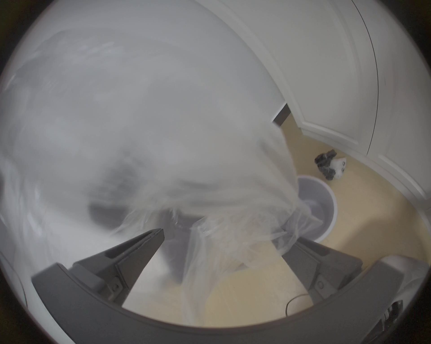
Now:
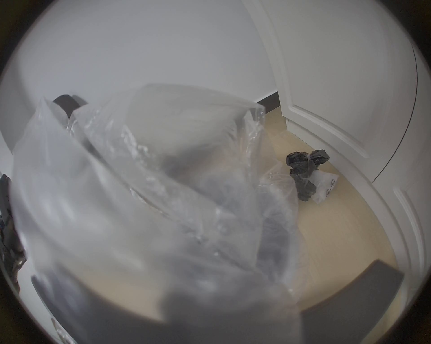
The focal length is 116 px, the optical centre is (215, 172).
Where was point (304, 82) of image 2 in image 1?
[311, 109]
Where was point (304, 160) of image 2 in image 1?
[324, 158]
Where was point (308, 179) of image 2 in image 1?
[329, 167]
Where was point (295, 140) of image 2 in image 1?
[311, 141]
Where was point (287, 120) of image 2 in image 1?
[302, 129]
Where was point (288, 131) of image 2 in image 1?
[304, 135]
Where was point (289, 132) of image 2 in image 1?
[305, 135]
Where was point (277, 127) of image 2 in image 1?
[295, 133]
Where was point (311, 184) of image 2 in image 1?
[331, 169]
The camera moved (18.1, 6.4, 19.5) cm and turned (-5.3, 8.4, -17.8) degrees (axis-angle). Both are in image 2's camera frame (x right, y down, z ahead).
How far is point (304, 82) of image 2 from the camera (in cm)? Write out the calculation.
Match in image 1: (311, 109)
Lens distortion: too large to triangulate
Depth ≈ 20.7 cm
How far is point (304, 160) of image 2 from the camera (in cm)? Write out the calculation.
Match in image 1: (324, 158)
Lens distortion: too large to triangulate
Depth ≈ 21.9 cm
